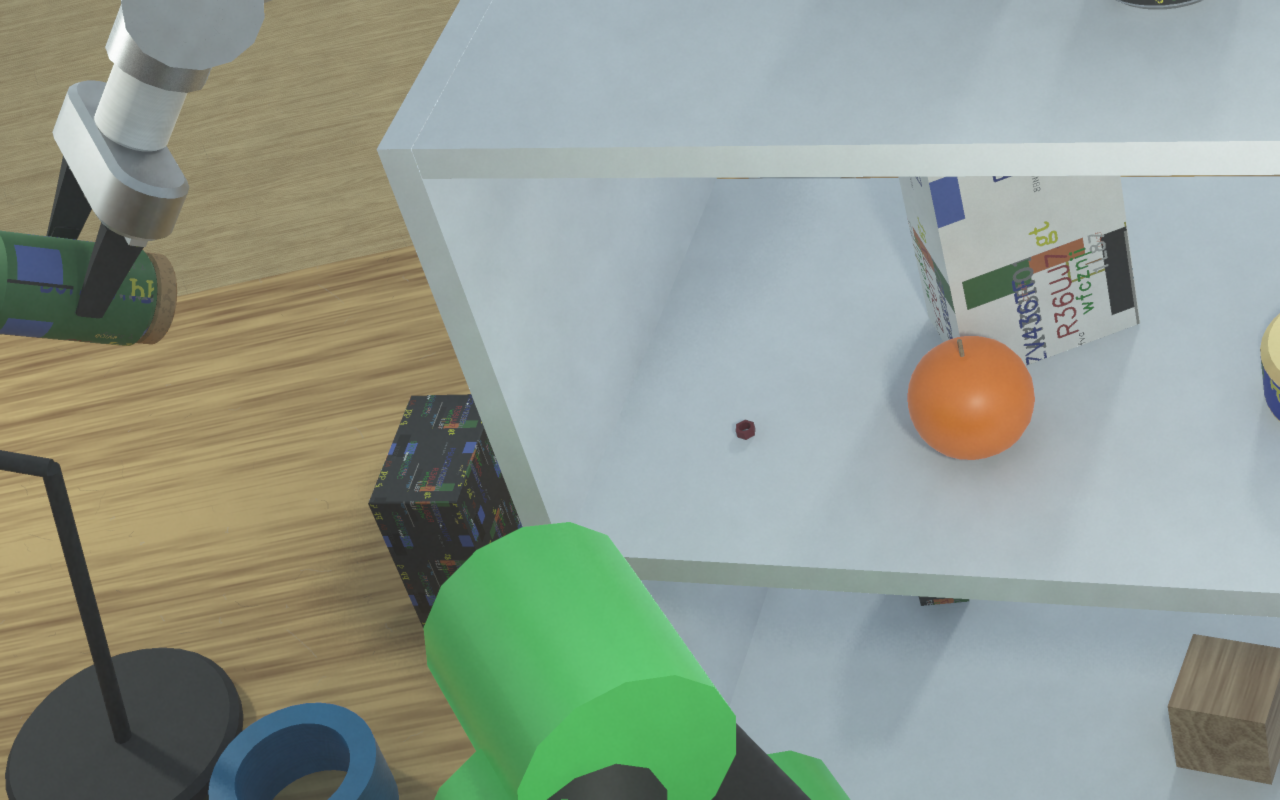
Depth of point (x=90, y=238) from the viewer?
353 centimetres
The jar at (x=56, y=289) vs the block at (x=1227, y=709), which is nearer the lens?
the block
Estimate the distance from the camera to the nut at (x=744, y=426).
132 centimetres
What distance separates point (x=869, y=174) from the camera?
105 centimetres
